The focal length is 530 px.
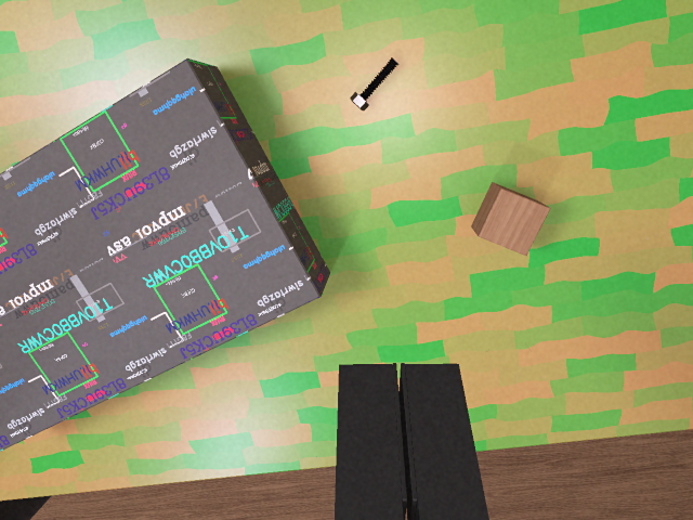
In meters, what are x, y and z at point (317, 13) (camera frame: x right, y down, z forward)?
(-0.016, -0.135, 0.291)

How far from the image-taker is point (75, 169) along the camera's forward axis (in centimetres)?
27.6

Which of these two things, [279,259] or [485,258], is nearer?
[279,259]

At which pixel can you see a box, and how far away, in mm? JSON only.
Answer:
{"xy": [141, 248], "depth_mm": 285}

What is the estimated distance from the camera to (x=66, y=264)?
29.1 centimetres

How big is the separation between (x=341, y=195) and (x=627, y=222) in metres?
0.166

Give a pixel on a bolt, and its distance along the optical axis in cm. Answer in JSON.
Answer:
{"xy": [373, 86], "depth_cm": 29.2}

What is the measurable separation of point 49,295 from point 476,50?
10.75 inches

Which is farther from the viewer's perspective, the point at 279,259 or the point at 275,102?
the point at 275,102

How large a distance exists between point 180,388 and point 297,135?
18.7 centimetres

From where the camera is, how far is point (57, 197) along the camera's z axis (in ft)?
0.922

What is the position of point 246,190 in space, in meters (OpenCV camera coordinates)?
(-0.051, -0.036, 0.271)

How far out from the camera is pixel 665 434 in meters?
1.318

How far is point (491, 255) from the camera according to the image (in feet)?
1.042

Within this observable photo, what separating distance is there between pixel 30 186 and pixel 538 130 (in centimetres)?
27.8

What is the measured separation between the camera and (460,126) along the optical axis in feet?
0.984

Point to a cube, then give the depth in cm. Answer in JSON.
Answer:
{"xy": [509, 219], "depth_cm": 28.3}

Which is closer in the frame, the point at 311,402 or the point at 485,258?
the point at 485,258

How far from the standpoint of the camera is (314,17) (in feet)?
0.956

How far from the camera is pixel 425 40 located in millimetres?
290
